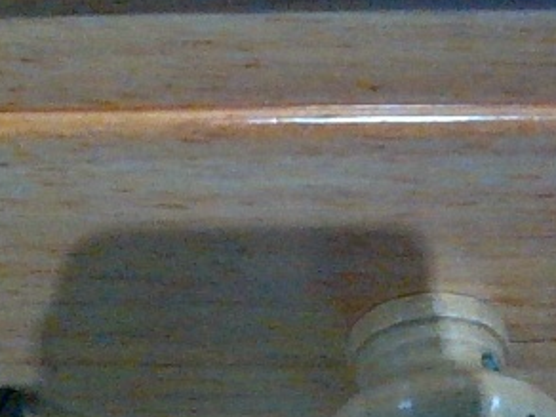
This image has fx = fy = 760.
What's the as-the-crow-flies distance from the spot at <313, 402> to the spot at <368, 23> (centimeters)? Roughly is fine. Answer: 5 centimeters
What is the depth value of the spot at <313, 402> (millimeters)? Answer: 98 millimeters
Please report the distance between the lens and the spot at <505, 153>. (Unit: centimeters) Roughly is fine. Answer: 7 centimeters
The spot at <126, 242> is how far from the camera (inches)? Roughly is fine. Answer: 3 inches
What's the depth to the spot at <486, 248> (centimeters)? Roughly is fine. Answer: 8 centimeters
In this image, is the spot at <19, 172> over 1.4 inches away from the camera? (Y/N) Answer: Y
